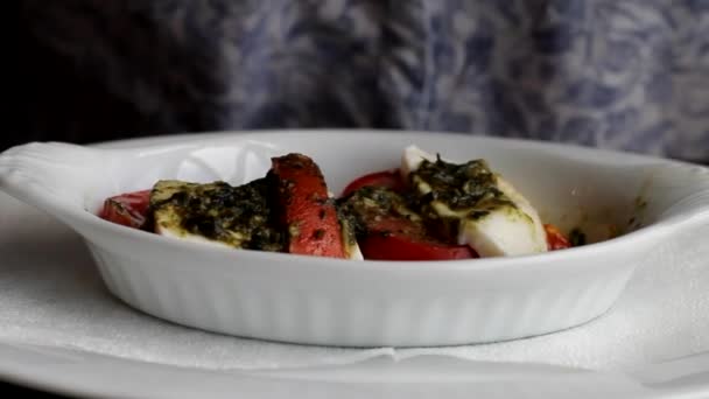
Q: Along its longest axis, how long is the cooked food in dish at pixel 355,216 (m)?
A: That's around 0.138 metres.
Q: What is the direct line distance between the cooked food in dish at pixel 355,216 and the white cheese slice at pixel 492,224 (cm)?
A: That's roughly 4.2 centimetres.
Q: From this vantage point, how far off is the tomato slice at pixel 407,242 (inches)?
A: Looks like 18.8 inches.
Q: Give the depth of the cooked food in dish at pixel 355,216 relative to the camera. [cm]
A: I'd estimate 49.8 centimetres.
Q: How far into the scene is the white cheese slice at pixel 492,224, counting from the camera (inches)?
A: Roughly 19.1 inches from the viewpoint.
